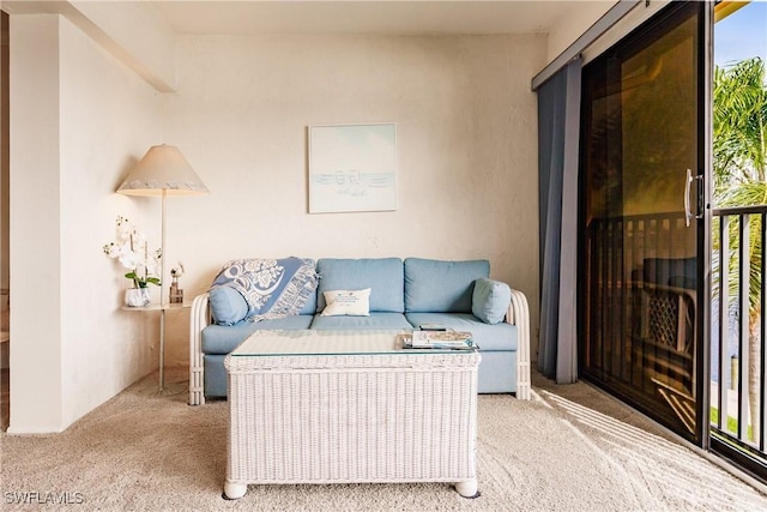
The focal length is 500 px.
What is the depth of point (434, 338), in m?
1.979
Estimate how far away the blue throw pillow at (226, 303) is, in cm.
301.8
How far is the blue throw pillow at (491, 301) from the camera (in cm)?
309.4
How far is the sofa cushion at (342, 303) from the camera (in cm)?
341.5
